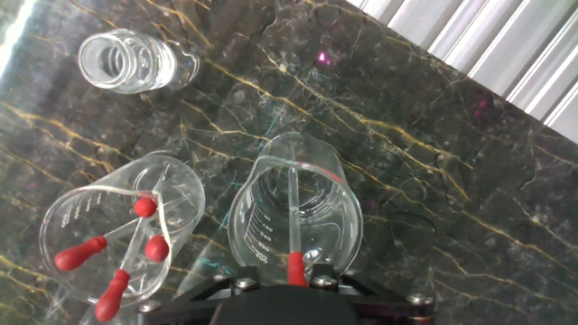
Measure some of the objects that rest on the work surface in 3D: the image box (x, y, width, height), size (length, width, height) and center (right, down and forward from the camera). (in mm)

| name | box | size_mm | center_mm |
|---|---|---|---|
| clear glass beaker | [79, 29, 121, 65] | [56, 40, 75] | [-107, -72, 302] |

